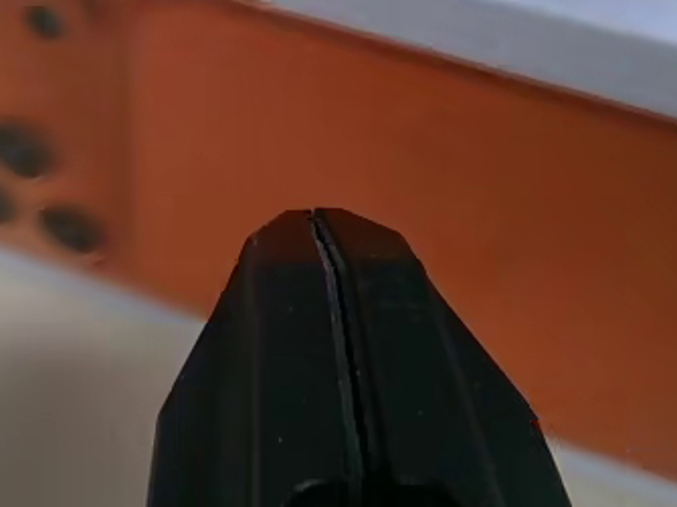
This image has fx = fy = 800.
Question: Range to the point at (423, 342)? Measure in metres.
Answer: 0.069

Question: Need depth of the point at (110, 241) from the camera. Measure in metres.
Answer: 0.150

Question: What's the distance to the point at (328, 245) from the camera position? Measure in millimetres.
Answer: 81

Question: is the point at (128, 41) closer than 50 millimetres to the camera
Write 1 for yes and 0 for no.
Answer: 0

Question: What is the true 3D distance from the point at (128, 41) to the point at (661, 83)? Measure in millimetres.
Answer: 73

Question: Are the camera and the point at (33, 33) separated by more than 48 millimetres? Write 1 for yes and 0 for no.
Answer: 1

